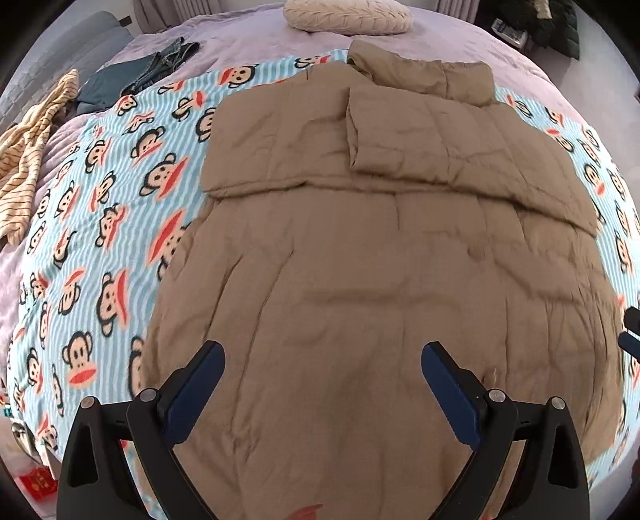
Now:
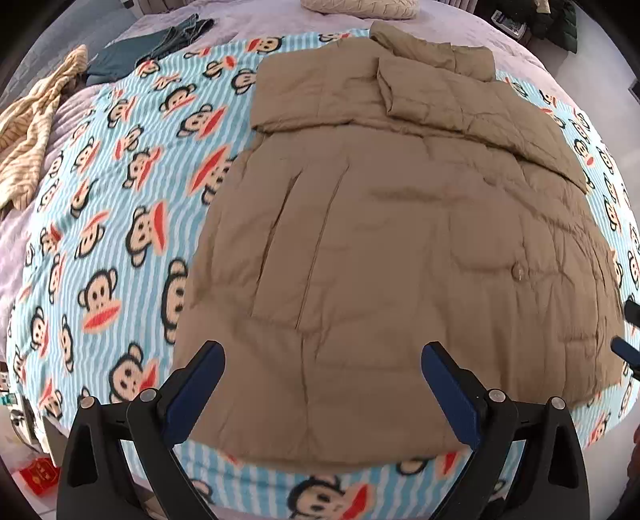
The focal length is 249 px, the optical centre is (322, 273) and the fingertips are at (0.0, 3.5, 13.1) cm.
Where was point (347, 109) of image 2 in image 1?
[300, 168]
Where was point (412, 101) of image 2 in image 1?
[383, 148]
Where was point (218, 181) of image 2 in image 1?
[172, 253]
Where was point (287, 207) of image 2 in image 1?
[220, 308]
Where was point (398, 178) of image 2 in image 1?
[349, 268]
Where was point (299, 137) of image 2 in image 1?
[245, 207]
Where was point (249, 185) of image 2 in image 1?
[188, 275]
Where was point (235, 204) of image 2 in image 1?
[175, 298]
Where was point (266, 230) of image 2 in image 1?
[201, 333]
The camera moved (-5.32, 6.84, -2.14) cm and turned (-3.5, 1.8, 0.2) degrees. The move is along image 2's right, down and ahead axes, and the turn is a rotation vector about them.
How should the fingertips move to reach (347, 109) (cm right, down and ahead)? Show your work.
In image 1: (300, 168)
Lens distortion: too large to triangulate
Depth by eye ~ 22.9 cm
Right of the camera ~ 2.7 cm
Down from the camera ~ -17.9 cm
From the fingertips = (right, down, depth) - fingertips = (2.7, -17.9, 22.9) - (0.0, 3.5, 13.1) = (2.7, -21.4, 9.8) cm
Between the fingers? no
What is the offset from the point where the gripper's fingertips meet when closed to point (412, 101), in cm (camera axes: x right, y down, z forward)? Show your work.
In image 1: (383, 148)
Lens distortion: too large to triangulate
Depth by eye ~ 22.0 cm
Right of the camera ~ 10.3 cm
Down from the camera ~ -19.6 cm
From the fingertips = (right, down, depth) - fingertips = (10.3, -19.6, 22.0) - (0.0, 3.5, 13.1) = (10.3, -23.1, 8.9) cm
Between the fingers? no
